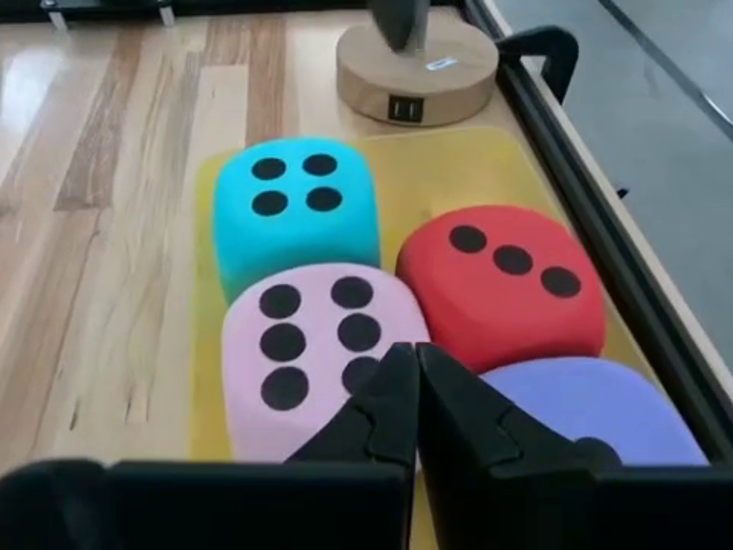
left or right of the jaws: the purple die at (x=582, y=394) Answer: Pretty sure it's right.
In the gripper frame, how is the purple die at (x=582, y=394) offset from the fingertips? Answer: You'd move 6.6 cm right, 4.7 cm down and 5.6 cm forward.
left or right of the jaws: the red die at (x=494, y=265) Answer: Pretty sure it's right.
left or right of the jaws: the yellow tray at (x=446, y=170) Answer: Pretty sure it's right.
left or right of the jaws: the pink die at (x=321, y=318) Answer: Pretty sure it's left.
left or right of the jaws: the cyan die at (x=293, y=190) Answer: Pretty sure it's left.
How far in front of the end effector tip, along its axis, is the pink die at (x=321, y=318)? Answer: Around 8.2 cm to go.
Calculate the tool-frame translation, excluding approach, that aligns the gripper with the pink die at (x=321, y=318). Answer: Aligning the claw with the pink die at (x=321, y=318) in the end effector's frame takes 3.0 cm left and 2.9 cm down.
